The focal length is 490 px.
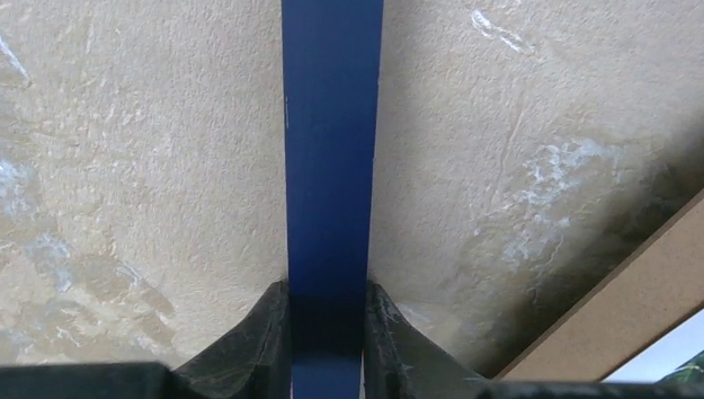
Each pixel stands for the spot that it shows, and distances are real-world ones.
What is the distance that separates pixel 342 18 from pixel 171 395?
3.13 inches

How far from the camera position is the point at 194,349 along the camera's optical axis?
0.164 metres

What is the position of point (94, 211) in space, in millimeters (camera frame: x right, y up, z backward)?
(-76, -3, -141)

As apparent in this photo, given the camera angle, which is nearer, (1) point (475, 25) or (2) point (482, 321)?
(1) point (475, 25)

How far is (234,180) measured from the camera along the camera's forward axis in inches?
5.32

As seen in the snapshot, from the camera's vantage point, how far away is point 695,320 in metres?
0.131

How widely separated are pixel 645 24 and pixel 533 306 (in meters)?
0.082

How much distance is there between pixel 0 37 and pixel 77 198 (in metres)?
0.046

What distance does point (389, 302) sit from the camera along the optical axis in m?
0.122

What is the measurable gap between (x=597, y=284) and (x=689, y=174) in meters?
0.037

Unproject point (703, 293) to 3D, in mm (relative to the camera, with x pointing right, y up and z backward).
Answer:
(91, -24, -128)

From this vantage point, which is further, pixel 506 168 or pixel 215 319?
pixel 215 319

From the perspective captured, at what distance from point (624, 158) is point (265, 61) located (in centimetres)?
9.5

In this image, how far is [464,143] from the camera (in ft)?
0.421

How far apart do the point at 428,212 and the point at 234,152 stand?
5.6cm

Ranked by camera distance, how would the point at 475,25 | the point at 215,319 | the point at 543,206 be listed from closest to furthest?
the point at 475,25 < the point at 543,206 < the point at 215,319

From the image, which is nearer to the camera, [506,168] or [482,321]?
[506,168]

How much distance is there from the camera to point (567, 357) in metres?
0.139

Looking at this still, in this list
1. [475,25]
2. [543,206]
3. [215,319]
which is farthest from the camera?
[215,319]

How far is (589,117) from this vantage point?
4.90 inches

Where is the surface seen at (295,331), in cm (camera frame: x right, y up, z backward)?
(-1.6, -3.6, -13.3)

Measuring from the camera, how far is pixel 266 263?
5.78 inches

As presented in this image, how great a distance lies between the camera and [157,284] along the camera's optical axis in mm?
152
